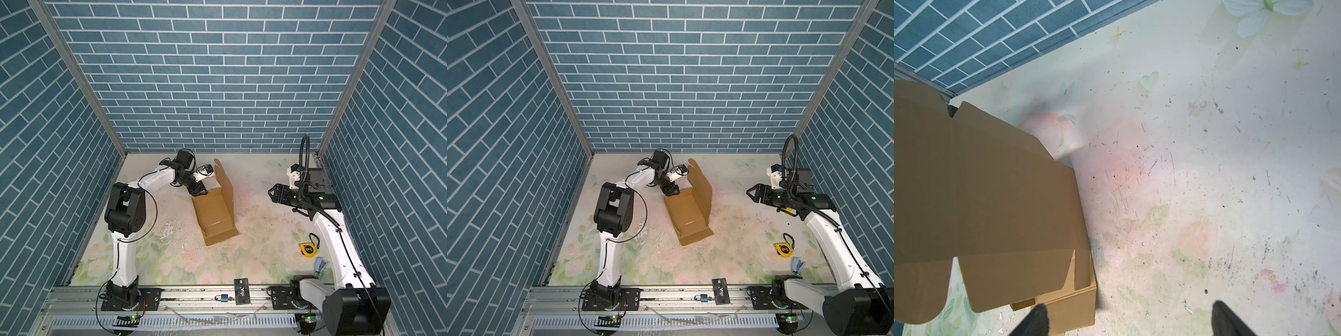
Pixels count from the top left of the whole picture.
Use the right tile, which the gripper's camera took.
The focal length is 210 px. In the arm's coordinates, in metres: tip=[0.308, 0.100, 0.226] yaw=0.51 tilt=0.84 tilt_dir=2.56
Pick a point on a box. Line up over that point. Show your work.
Box: pixel (976, 190)
Spot straight below the gripper: (1199, 273)
Offset right in the image ~ -0.186 m
Offset up in the image ~ 0.082 m
Image right, in the arm's axes = (cos(yaw), sin(yaw)) = (cos(0.51), sin(0.51)) = (0.873, 0.488)
Image up, in the arm's axes = (-sin(yaw), cos(yaw)) = (-0.488, 0.873)
Move = offset right * image right + offset up * image up = -0.186 * (0.873, 0.488) + 0.082 * (-0.488, 0.873) = (-0.202, -0.019) m
New position = tip + move = (0.308, 0.100) + (-0.202, -0.019) = (0.106, 0.081) m
Length of the move = sqrt((-0.202)**2 + (-0.019)**2) = 0.203 m
Lined up already (within 0.02 m)? 0.203 >= 0.02, so no
